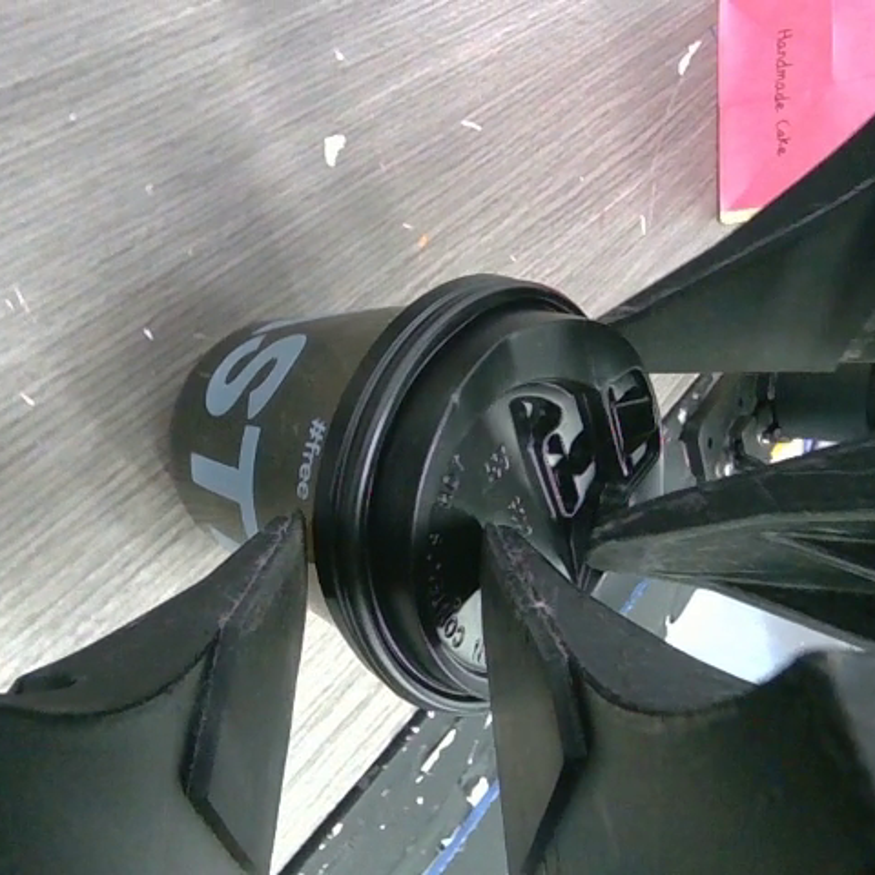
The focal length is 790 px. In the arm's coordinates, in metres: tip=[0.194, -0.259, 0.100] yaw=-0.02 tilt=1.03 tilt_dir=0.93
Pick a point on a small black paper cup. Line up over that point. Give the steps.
Small black paper cup: at (241, 429)
Spot straight below the gripper: (389, 536)
Error right in the picture ~ -0.002 m
Error up in the picture ~ 0.018 m
Picture right, in the arm's axes = (cos(yaw), sin(yaw)) = (cos(-0.02), sin(-0.02)) = (1.000, -0.020)
Picture up, in the arm's axes = (-sin(yaw), cos(yaw)) = (0.020, 1.000)
Move = error right * picture right + error up * picture up = -0.002 * (1.000, -0.020) + 0.018 * (0.020, 1.000) = (-0.002, 0.018) m
New position = tip + move = (0.194, -0.259) + (-0.002, 0.018) = (0.192, -0.241) m
Length of the move = sqrt((-0.002)**2 + 0.018**2) = 0.018 m
Lined up before the move (within 0.02 m)? 0.018 < 0.02, so yes
